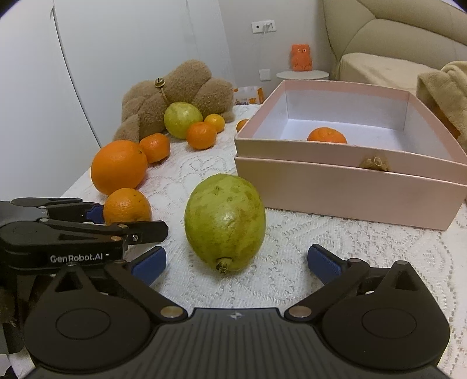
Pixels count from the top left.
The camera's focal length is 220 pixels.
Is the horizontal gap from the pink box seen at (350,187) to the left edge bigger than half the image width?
Yes
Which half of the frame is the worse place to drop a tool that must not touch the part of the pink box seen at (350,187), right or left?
Right
